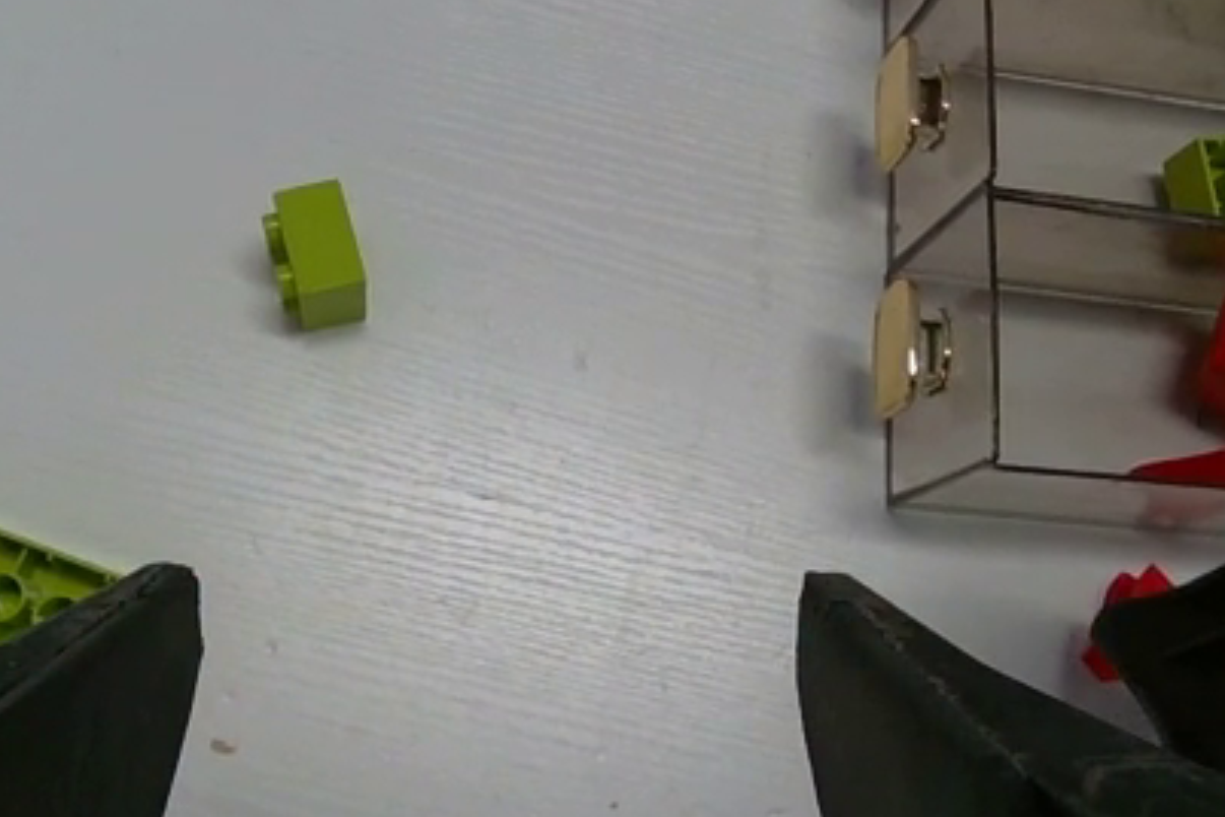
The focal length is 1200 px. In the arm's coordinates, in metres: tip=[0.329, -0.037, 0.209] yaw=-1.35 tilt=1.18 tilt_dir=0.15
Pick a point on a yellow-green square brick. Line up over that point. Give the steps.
Yellow-green square brick: pixel (309, 236)
Spot straight below the gripper: (397, 718)
Offset right in the picture ≈ -0.032 m
Offset up in the picture ≈ 0.128 m
Picture right, in the arm's axes = (cos(yaw), sin(yaw)) = (cos(-1.35), sin(-1.35)) = (0.219, -0.976)
Picture up, in the arm's axes = (-sin(yaw), cos(yaw)) = (0.976, 0.219)
Move = offset right * picture right + offset up * picture up = -0.032 * (0.219, -0.976) + 0.128 * (0.976, 0.219) = (0.118, 0.059) m
Goal = tip + move = (0.329, -0.037) + (0.118, 0.059) = (0.447, 0.022) m
Length of the move = sqrt(0.118^2 + 0.059^2) = 0.132 m
Lined up before the move (within 0.02 m)? 0.132 >= 0.02, so no
